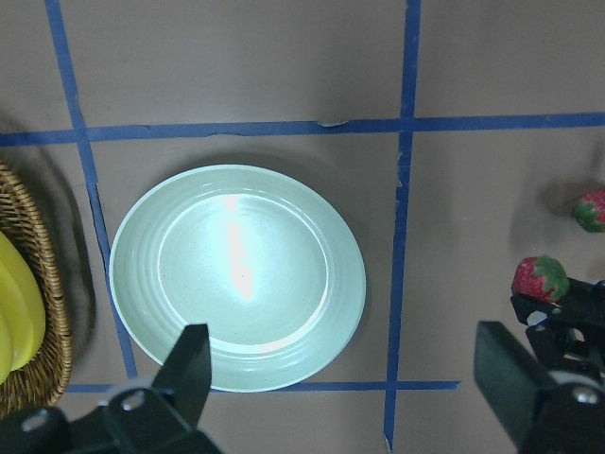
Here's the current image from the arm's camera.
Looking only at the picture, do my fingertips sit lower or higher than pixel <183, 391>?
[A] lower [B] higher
B
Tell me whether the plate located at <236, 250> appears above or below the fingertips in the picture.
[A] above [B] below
A
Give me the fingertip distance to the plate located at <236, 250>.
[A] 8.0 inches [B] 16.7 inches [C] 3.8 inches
A
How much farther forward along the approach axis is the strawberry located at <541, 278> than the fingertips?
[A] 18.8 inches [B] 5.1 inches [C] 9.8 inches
B
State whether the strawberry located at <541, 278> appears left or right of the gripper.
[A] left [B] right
B
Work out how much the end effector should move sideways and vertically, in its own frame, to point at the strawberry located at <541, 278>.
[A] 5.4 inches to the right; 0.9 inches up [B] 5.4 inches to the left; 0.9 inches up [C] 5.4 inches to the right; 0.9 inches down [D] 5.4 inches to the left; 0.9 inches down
C
